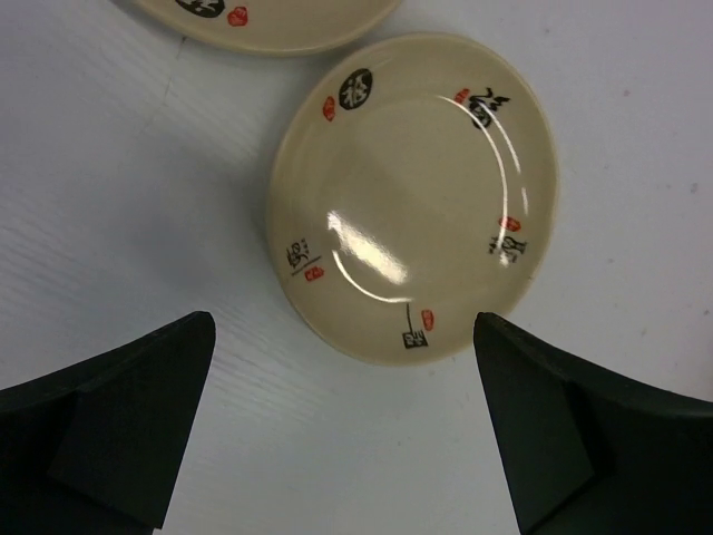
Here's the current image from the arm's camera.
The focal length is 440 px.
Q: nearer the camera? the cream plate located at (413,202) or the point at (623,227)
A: It's the cream plate located at (413,202).
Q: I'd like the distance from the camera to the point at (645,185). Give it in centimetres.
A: The camera is 27.0cm from the point at (645,185).
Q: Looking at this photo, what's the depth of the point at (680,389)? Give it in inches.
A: It's roughly 13.5in from the lens.
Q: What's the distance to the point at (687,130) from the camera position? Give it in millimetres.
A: About 273mm.
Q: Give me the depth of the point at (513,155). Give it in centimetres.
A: It's about 21.9cm away.
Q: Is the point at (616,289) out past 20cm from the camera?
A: Yes
